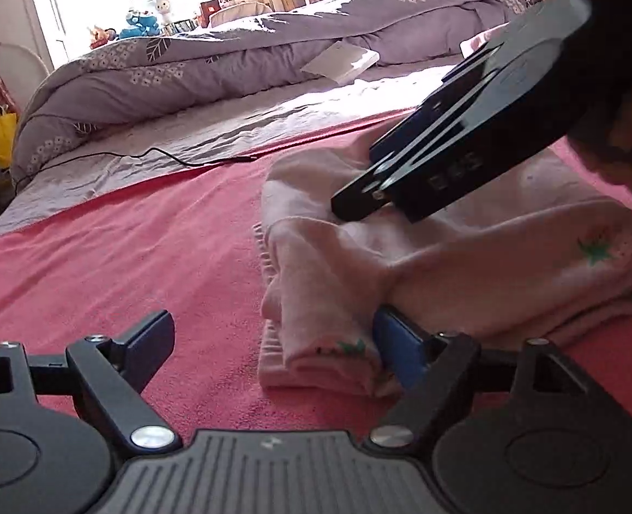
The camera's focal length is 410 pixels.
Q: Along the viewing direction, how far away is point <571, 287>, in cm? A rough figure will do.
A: 14 centimeters
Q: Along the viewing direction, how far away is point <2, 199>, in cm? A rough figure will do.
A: 156 centimeters
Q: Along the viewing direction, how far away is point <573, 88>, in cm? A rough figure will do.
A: 9 centimeters
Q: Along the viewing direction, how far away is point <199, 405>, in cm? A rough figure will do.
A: 16 centimeters
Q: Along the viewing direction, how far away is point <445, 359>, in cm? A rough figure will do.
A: 9 centimeters
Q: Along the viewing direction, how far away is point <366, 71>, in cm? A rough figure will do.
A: 88 centimeters
